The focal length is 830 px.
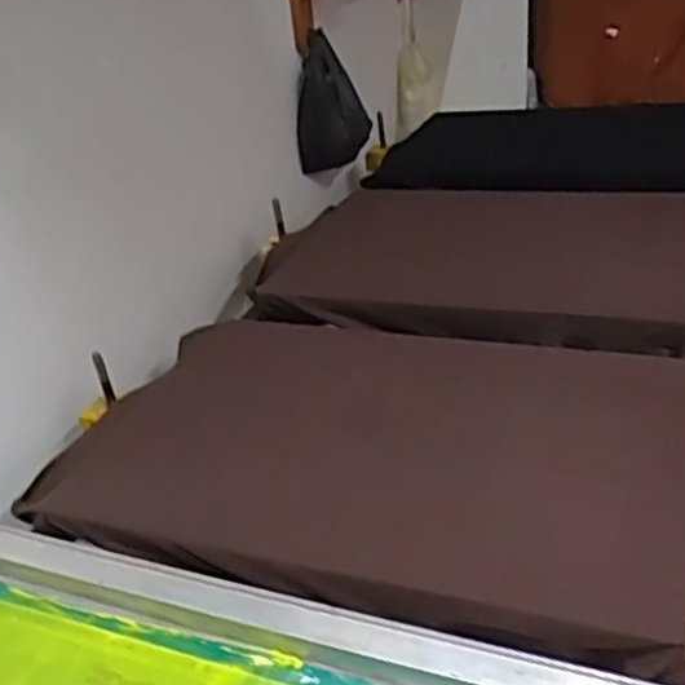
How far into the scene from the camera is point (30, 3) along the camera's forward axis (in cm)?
115.3

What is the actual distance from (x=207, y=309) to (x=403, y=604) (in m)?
0.962

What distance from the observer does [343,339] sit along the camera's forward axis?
3.531 ft

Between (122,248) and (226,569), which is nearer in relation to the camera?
(226,569)

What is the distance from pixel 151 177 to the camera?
1398mm

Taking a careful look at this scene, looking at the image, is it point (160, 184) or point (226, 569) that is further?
point (160, 184)

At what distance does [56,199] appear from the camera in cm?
128.2

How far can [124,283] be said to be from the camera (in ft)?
4.600

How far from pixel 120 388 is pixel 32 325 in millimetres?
290

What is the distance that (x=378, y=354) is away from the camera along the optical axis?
1052 mm

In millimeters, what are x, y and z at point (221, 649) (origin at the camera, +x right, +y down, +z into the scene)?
(-96, 243, 651)

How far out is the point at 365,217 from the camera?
1.462 meters

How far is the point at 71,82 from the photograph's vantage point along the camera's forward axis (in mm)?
1239

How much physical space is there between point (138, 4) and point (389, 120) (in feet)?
2.757

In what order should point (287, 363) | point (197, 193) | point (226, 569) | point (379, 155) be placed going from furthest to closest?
point (379, 155), point (197, 193), point (287, 363), point (226, 569)

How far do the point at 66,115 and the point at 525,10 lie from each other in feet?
3.475

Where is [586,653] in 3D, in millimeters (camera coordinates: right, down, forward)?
(189, 241, 641)

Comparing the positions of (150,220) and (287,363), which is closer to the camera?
(287,363)

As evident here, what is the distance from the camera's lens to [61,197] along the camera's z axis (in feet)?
4.227

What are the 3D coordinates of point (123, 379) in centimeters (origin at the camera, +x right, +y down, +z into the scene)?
(-34.2, 5.8, 129.7)

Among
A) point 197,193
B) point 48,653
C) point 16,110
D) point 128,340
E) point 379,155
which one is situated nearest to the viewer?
point 48,653

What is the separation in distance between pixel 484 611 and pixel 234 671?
204 millimetres

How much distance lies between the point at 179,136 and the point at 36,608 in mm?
888
